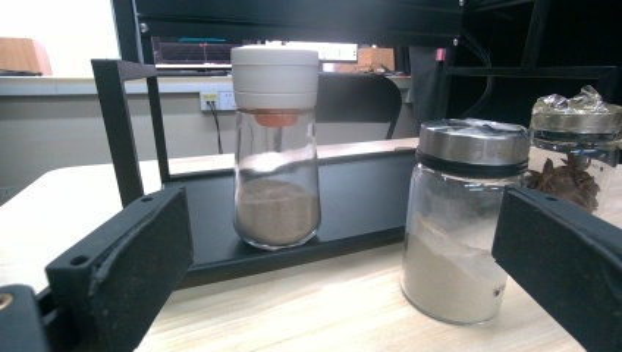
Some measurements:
The camera depth at the surface at [559, 60] is 1.420 m.
The photo places the white-capped jar at [275, 147] at a depth of 0.223 m.
The camera depth at the surface at [260, 266] is 0.238 m.
Checking the surface at [608, 44] against the surface at [269, 244], the one with less depth is the surface at [269, 244].
In this photo, of the surface at [195, 201] and the surface at [429, 60], the more distant one is the surface at [429, 60].
From the viewpoint of this photo, the surface at [508, 110] is 1.640 m away.
distance from the white-capped jar at [275, 147] to the surface at [559, 60] is roughly 1.728 m
The actual distance between the surface at [260, 266] and the surface at [508, 110] is close to 1.804 m.
